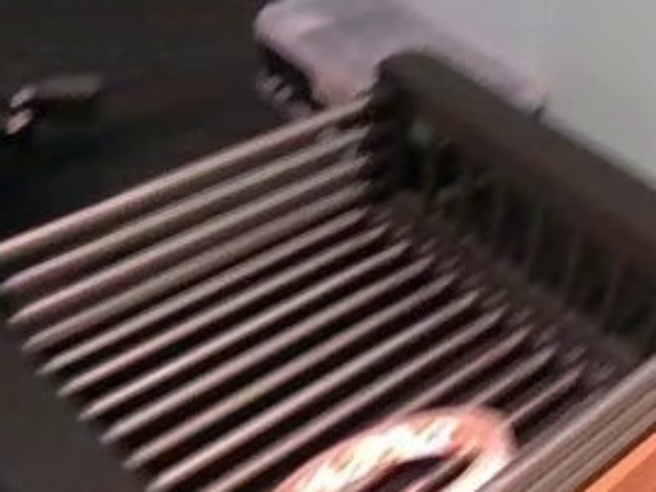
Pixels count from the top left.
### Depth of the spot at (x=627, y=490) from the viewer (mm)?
340 millimetres.

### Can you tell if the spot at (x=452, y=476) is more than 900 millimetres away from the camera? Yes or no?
No.

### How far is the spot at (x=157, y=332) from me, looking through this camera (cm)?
44.0 centimetres.

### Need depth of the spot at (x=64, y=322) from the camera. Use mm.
412 millimetres.

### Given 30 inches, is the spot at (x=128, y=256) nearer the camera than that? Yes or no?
Yes.

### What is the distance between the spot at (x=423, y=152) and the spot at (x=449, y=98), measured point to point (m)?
0.054 metres.

